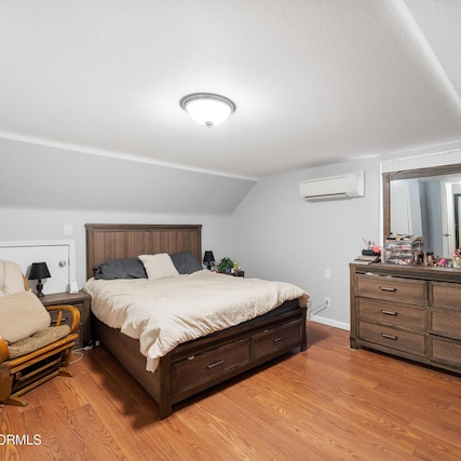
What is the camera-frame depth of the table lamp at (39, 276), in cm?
318.2
